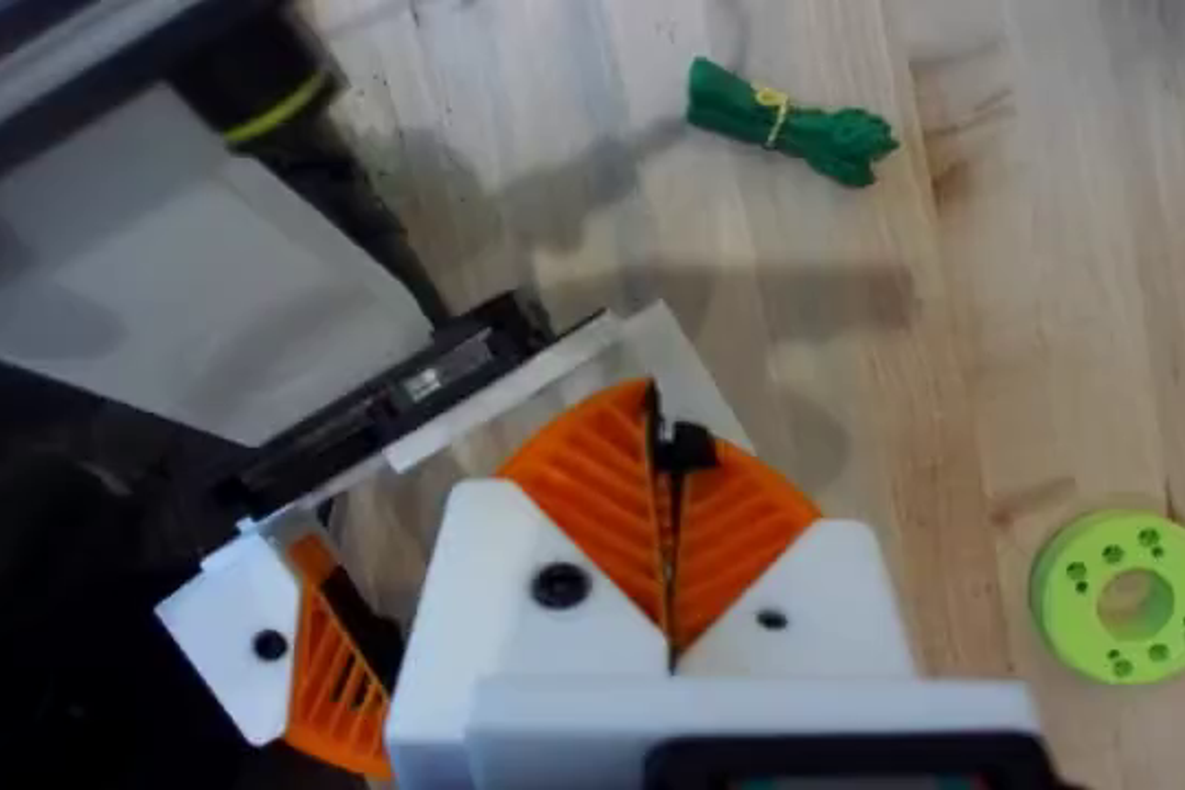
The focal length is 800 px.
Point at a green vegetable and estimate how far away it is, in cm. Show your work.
Location: (788, 123)
Edges: (688, 81), (882, 158)
Span in the image = √((882 - 688)² + (158 - 81)²) = 209 px
Physical span ≈ 9.6 cm
Depth = focal length · physical span / span in the image = 800 · 9.6 / 209 = 36.7 cm
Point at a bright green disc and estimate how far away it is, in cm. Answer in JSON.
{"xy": [1129, 597], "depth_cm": 41.2}
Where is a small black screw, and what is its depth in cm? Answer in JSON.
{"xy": [685, 450], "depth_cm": 18.3}
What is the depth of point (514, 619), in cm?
13.6
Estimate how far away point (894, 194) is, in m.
0.393
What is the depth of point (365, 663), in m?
0.247
